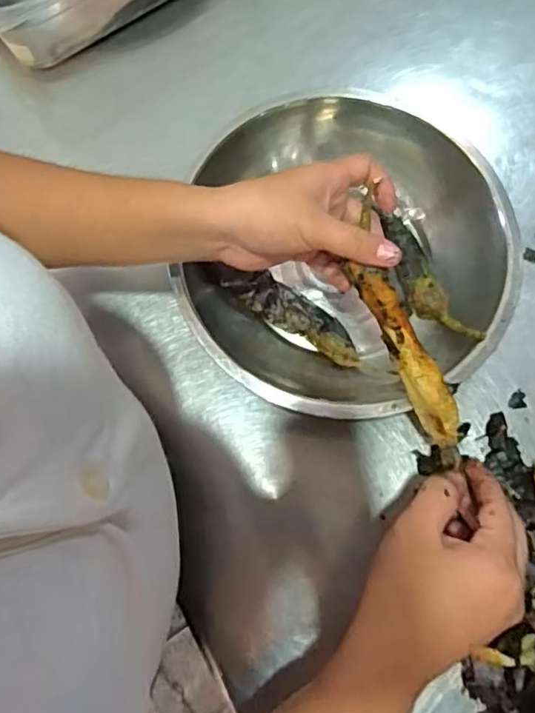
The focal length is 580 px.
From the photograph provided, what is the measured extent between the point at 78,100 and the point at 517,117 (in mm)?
440

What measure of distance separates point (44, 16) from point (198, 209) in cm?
30.2

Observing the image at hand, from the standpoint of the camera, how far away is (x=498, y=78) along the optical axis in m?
0.507

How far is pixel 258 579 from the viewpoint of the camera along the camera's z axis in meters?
0.451

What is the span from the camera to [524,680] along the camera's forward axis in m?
0.402

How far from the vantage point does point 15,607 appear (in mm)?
191

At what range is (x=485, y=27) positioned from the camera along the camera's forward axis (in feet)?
1.692

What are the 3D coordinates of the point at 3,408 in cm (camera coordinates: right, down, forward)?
(-8.5, 1.1, 19.5)

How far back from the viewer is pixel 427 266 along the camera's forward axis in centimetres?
43.0

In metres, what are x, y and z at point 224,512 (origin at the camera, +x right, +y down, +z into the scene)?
(-0.032, 0.098, 0.467)

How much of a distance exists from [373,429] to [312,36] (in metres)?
0.386

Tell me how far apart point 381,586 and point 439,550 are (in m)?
0.034

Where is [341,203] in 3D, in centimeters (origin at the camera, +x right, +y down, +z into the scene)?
(4.7, -10.4, 36.0)

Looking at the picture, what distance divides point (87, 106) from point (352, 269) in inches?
15.39

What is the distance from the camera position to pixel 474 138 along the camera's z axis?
1.637 ft

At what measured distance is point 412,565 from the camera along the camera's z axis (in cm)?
33.0

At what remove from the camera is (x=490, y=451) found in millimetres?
445
